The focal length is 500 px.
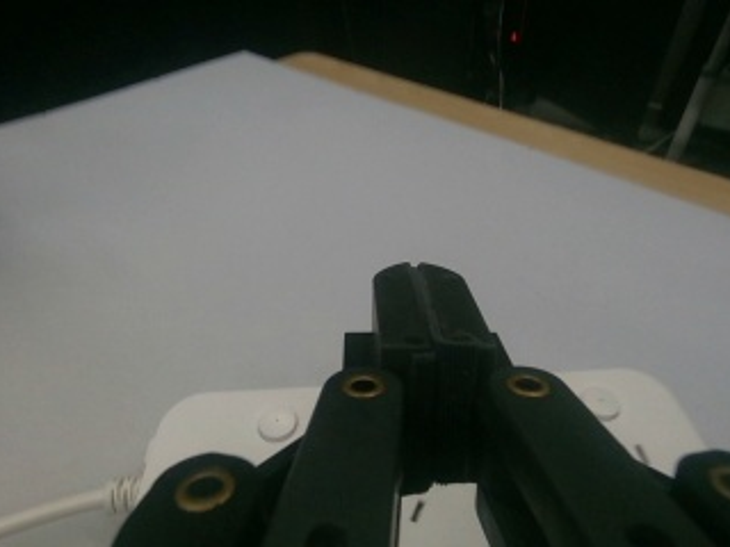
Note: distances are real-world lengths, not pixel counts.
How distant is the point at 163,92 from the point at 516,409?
0.575m

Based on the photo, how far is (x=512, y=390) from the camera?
70mm

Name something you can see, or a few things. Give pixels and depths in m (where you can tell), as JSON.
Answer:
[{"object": "cable", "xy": [23, 518]}, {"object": "strip", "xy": [254, 422], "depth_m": 0.190}]

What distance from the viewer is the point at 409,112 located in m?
0.496

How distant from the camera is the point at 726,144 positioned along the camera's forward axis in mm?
1497

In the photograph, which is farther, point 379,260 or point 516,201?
point 516,201

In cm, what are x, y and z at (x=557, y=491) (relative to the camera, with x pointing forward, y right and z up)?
(5.2, 2.0, -2.3)

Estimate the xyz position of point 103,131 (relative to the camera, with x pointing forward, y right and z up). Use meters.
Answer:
(0.465, -0.247, 0.135)

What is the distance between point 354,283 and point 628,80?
1.757 metres

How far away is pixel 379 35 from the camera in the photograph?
5.139 ft

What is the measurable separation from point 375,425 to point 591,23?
2017 millimetres

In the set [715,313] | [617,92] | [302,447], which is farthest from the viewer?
[617,92]

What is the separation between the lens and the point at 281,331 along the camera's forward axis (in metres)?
0.268

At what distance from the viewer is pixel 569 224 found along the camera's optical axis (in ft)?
1.140

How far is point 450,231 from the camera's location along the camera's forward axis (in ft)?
1.118

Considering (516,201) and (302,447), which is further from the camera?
(516,201)

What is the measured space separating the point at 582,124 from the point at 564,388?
203.2 cm

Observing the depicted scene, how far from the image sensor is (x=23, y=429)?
8.67 inches
